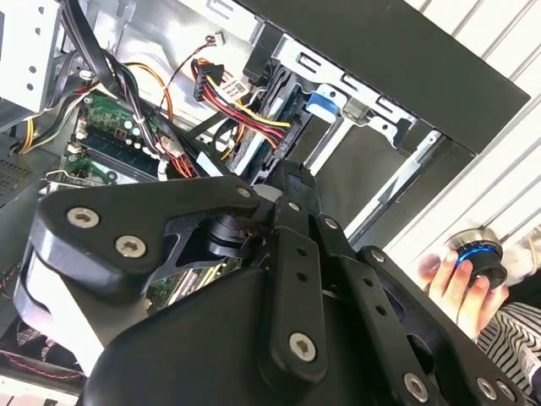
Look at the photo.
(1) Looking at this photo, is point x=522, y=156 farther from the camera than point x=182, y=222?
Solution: yes
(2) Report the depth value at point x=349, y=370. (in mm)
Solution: 71 mm
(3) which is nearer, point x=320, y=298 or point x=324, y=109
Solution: point x=320, y=298
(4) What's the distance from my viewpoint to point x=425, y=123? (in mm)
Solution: 174 mm
